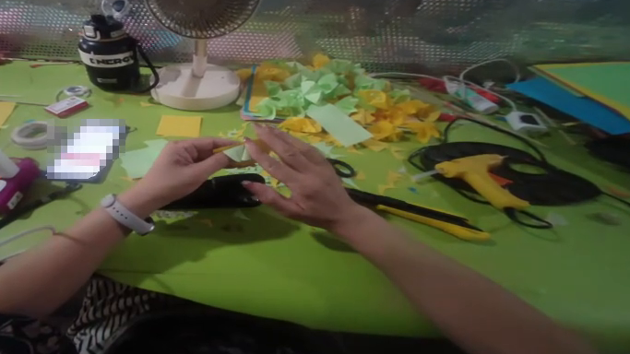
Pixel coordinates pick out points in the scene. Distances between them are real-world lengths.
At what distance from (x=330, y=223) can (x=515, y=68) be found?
723 mm

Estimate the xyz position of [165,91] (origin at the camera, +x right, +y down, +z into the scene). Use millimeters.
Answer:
(-266, -214, 474)

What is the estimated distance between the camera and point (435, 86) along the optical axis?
0.75 metres

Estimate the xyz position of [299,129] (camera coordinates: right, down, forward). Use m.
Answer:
(-0.024, -0.110, 0.531)

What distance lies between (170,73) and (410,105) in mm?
480

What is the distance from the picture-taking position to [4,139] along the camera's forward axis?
31.2 cm

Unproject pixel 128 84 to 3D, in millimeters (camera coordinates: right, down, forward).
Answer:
(-338, -235, 452)

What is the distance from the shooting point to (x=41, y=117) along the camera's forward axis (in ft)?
1.20

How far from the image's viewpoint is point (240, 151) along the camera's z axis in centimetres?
29.5

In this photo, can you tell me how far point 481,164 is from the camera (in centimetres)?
54.1

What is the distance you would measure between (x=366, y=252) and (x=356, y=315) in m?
0.08

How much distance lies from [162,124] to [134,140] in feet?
0.23

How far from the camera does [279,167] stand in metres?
0.30

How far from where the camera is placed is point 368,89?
0.61 m

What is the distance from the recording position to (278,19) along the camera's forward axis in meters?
0.96

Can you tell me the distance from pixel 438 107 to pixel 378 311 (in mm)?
529

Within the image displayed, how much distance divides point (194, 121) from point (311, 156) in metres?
0.28

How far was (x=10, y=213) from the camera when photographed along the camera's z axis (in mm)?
253
